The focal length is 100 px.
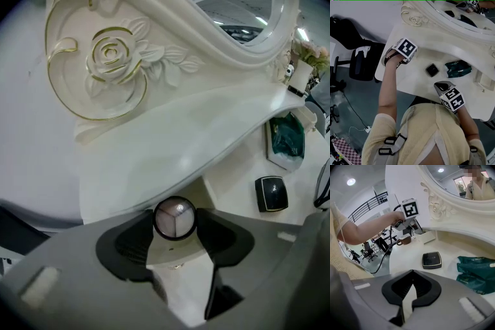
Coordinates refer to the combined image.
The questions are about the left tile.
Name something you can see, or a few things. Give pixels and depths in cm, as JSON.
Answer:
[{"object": "small round jar", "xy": [174, 217], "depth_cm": 9.6}]

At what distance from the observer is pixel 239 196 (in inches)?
5.67

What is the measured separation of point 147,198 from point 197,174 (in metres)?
0.053

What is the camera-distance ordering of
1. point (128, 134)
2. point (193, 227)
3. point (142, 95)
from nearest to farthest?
1. point (193, 227)
2. point (142, 95)
3. point (128, 134)

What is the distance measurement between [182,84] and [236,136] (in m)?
0.120

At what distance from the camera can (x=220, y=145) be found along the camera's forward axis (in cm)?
9.7

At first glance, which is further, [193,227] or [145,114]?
[145,114]

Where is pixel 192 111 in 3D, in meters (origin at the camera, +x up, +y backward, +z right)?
(0.085, -0.137, 0.042)

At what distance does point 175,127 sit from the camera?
0.127 m

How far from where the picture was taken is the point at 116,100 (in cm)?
11.4

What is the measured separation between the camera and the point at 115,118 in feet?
0.436

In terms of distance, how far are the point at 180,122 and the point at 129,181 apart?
0.102m

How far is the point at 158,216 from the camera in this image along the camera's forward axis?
0.097 meters

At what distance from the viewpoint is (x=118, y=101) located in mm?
116

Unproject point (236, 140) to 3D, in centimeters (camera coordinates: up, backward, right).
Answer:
(2.9, -9.7, 8.5)

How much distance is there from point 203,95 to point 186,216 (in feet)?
0.663

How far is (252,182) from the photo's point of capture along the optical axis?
0.483 feet

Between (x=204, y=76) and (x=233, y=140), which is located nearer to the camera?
(x=233, y=140)
